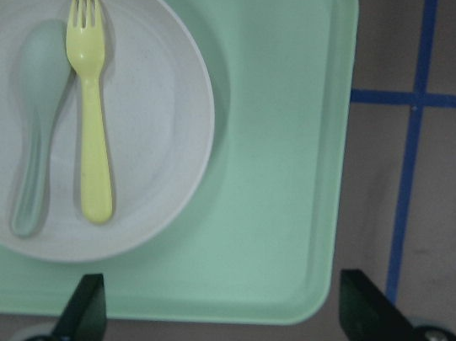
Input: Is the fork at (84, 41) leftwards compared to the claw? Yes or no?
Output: yes
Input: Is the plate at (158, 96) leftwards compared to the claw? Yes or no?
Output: yes
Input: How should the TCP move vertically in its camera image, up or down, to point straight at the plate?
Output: up
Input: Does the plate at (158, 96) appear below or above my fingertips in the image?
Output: above
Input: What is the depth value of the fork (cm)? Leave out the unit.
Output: 25.6
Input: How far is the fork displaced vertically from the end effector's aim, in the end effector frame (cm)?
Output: up 11.2
